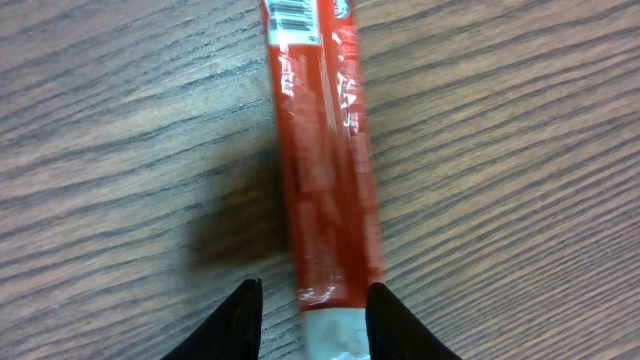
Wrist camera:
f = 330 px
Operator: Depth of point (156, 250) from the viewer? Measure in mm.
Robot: 106mm.
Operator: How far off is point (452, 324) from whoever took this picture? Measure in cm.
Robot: 12.5cm.
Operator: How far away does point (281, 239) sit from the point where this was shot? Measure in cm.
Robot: 11.2cm.
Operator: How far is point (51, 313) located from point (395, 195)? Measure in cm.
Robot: 12.0cm.
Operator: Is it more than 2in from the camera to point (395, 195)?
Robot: Yes.
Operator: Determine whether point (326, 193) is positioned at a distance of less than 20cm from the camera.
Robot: Yes.
